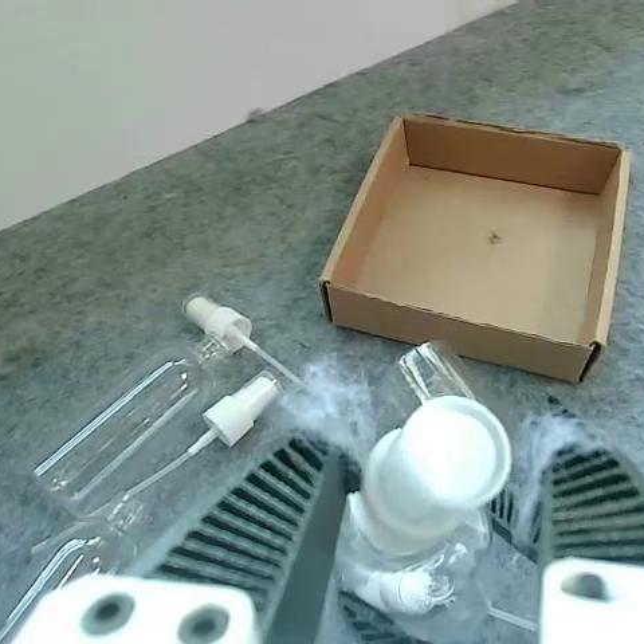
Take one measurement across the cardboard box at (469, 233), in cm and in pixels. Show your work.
True size: about 15.5 cm
Edge pixels: (353, 205), (619, 269)
Size in the image = sqrt((619 - 353)^2 + (269 - 205)^2) = 274 px
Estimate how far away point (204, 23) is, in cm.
41.8
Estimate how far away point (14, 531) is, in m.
0.31
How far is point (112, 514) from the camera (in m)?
0.31
